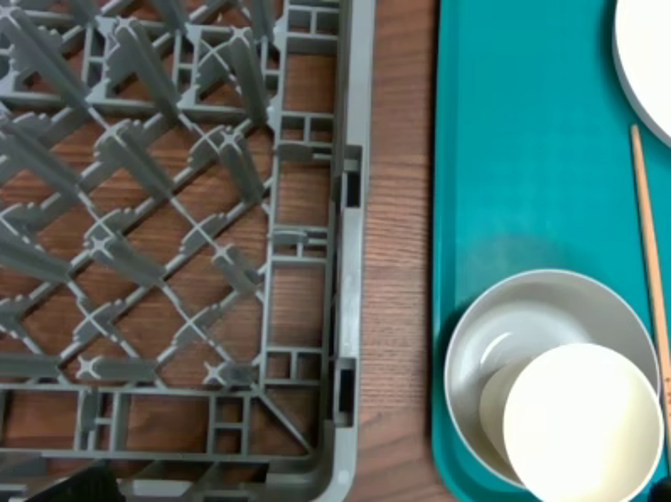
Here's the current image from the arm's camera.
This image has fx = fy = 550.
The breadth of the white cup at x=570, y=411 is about 3.0 in.
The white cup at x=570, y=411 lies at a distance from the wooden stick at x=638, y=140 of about 8.4 in.
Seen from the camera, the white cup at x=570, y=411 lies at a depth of 9.8 in.
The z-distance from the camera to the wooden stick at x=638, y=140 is 14.3 in.
